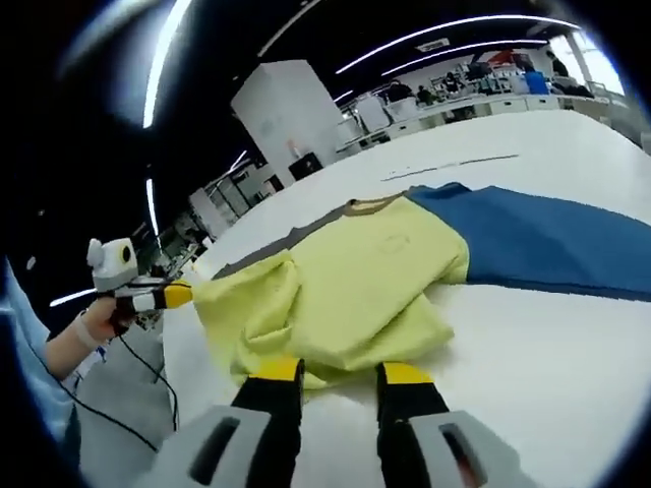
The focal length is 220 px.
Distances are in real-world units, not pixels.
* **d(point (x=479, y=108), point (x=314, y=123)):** 320 centimeters
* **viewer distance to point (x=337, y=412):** 11 centimeters
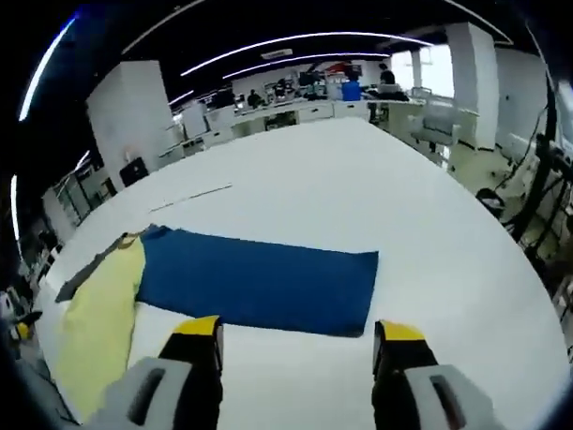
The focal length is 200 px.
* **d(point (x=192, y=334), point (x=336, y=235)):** 19 centimeters
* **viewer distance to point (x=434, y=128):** 167 centimeters
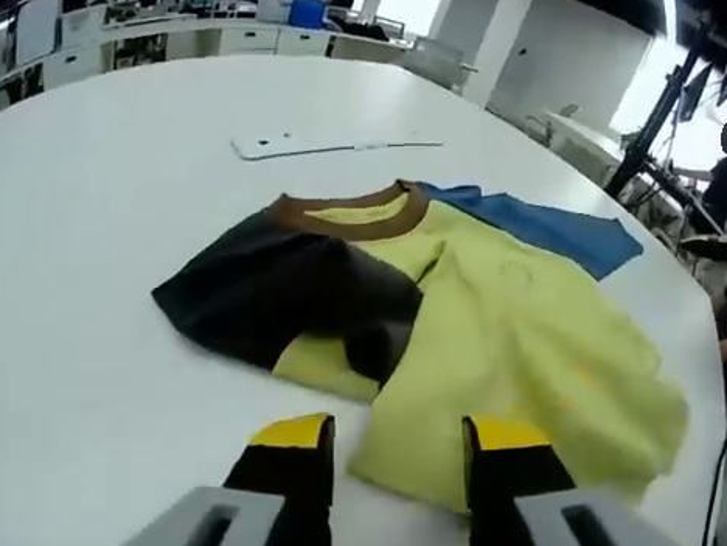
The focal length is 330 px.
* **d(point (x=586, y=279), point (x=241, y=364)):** 29 centimeters
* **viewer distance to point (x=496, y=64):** 341 centimeters
